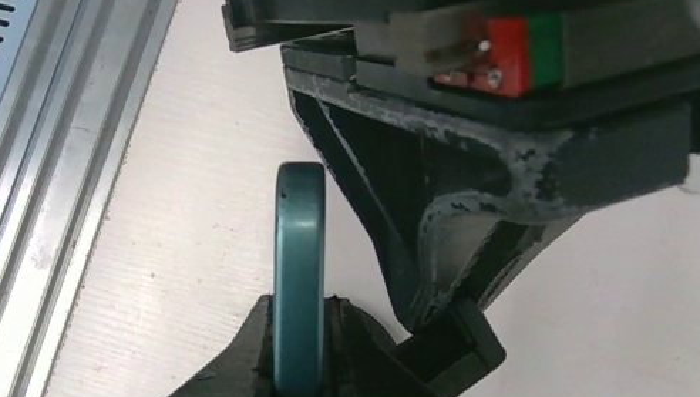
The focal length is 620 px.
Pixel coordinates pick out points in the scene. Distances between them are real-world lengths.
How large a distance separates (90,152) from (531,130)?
1.228 ft

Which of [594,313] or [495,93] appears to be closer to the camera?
[495,93]

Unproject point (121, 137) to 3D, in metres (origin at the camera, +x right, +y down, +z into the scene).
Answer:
(-0.149, -0.039, 0.394)

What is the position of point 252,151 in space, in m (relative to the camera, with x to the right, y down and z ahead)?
(-0.063, -0.030, 0.396)

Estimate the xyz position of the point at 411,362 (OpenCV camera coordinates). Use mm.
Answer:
(17, 45, 167)

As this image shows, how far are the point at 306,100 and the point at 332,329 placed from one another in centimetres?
5.9

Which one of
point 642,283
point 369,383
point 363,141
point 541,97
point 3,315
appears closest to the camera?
point 541,97

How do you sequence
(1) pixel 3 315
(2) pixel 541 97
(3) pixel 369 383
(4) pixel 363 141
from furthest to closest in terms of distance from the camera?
(1) pixel 3 315 > (4) pixel 363 141 > (3) pixel 369 383 > (2) pixel 541 97

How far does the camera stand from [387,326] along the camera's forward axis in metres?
0.379

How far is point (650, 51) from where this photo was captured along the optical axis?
69 mm

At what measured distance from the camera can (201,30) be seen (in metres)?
0.411

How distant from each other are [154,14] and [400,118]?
364 millimetres

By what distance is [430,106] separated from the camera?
85mm

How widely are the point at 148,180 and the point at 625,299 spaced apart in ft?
1.023

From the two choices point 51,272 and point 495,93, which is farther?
point 51,272

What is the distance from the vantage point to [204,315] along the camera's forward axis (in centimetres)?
37.2

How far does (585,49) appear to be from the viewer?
65mm

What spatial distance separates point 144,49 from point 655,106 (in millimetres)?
387

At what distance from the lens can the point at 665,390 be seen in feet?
1.261

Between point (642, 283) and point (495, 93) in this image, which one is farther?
point (642, 283)

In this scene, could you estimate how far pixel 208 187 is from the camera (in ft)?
1.276

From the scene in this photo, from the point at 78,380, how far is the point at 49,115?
0.172 meters

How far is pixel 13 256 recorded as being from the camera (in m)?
0.375
